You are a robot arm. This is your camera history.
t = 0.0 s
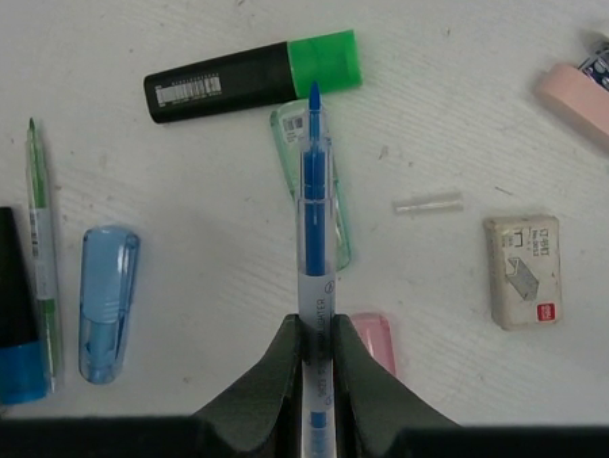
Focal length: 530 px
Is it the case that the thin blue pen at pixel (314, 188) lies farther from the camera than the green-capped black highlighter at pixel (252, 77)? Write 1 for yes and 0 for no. 0
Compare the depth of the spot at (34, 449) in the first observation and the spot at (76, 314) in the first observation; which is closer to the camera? The spot at (34, 449) in the first observation sits closer.
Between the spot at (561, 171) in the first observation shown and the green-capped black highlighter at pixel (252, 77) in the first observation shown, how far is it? Around 15.8 cm.
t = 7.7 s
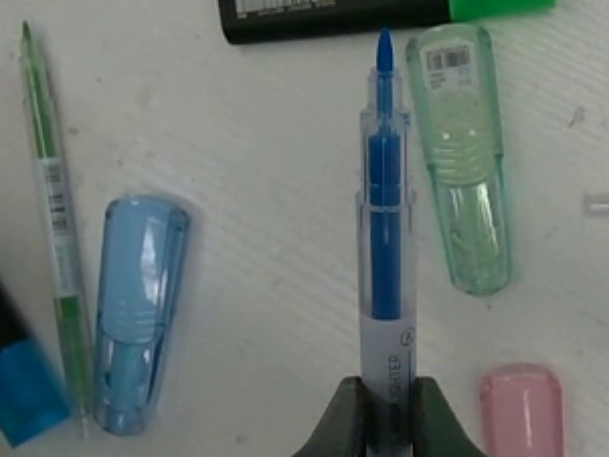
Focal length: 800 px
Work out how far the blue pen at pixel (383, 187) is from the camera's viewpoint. I'd say 12.0 cm.
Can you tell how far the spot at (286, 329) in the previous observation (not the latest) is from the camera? 13.3 cm from the camera.
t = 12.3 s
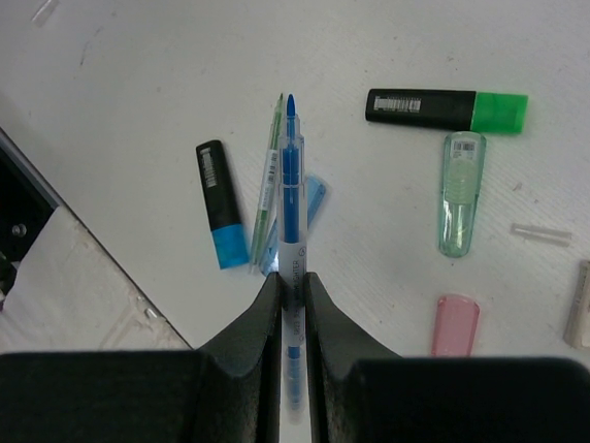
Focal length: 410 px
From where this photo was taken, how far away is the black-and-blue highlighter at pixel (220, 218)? It's roughly 32.6 cm from the lens.
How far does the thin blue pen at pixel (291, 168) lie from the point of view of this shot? About 12.2 cm from the camera.
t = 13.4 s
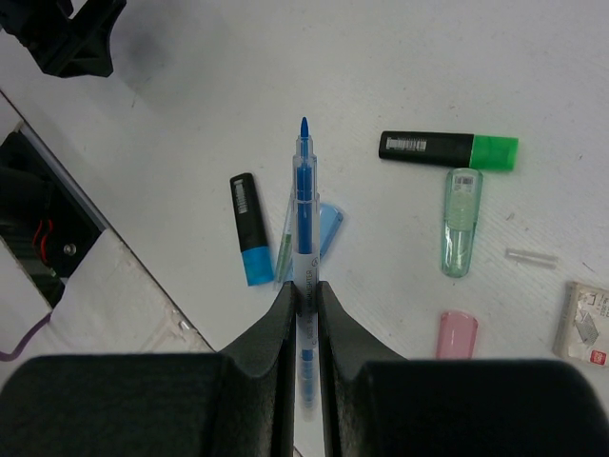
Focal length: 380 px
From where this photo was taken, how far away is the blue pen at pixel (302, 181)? I'd estimate 12.1 cm.
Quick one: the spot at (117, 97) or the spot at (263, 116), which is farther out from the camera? The spot at (117, 97) is deeper.
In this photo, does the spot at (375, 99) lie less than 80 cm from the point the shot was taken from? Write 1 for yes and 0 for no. 1
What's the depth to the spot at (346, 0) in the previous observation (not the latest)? It's 31.0 cm away.
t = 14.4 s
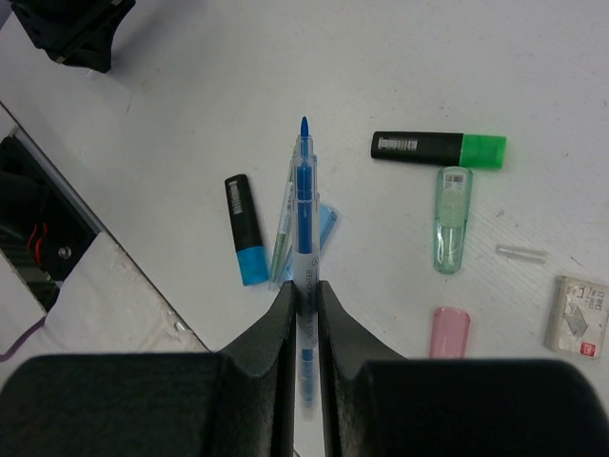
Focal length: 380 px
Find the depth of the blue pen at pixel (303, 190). It's about 12.2 cm away.
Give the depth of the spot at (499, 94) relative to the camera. Around 30.4 cm.
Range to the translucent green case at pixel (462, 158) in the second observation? 24.5 cm from the camera.
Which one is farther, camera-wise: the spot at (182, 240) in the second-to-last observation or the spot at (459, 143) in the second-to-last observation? I think the spot at (182, 240) in the second-to-last observation.
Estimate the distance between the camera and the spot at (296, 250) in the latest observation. I'd say 13.2 cm.
